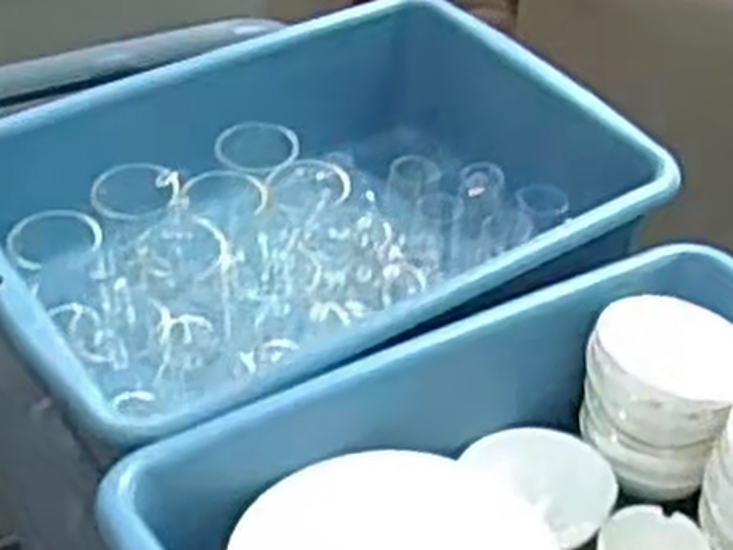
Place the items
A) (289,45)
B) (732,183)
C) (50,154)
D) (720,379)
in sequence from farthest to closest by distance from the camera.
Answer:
(732,183) > (289,45) > (50,154) > (720,379)

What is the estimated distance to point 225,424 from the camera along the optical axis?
31.36 inches

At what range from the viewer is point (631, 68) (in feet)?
4.735

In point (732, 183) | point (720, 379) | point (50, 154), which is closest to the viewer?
point (720, 379)

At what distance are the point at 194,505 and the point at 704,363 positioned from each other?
0.358m

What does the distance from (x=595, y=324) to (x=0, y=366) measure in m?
0.469

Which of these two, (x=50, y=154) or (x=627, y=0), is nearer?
(x=50, y=154)

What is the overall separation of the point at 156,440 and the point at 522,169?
48.0 centimetres

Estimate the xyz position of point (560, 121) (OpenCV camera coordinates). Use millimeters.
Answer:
(164, -130, 1053)

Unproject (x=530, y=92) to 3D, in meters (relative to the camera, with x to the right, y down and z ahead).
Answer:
(0.142, -0.158, 1.078)

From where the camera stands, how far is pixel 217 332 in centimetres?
103.7

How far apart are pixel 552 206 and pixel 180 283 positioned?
0.314 m

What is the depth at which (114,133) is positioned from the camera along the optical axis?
1034 millimetres

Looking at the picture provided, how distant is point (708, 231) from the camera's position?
1455mm

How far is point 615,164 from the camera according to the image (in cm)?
101.9

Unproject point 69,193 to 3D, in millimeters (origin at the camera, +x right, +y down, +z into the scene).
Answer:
(-237, -65, 1009)

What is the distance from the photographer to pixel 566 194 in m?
1.037

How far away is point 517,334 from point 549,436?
0.266 feet

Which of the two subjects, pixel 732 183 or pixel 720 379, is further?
pixel 732 183

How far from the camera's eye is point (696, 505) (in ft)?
2.806

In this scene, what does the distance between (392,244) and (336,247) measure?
0.048 meters

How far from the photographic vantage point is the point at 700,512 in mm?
849

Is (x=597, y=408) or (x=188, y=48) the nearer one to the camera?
(x=597, y=408)
